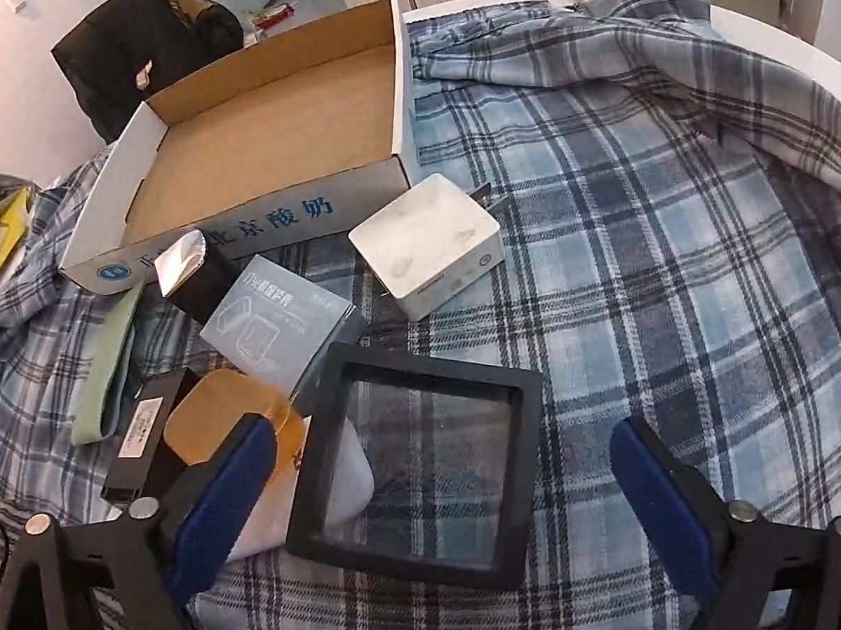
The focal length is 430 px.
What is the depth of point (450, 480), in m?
0.137
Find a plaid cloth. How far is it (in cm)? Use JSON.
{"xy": [723, 264], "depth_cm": 14.8}
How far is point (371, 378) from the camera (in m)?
0.132
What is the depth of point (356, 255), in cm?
19.7
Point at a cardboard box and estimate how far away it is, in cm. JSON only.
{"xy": [287, 141], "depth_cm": 25.4}
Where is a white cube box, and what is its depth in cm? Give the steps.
Location: (431, 242)
Edges: (380, 279), (481, 207)
Size in pixels = √((481 - 380)² + (279 - 207)²) = 124 px
Actual size ≈ 4.8 cm
Depth = focal length × actual size / size in pixels = 430 × 4.8 / 124 = 16.6 cm
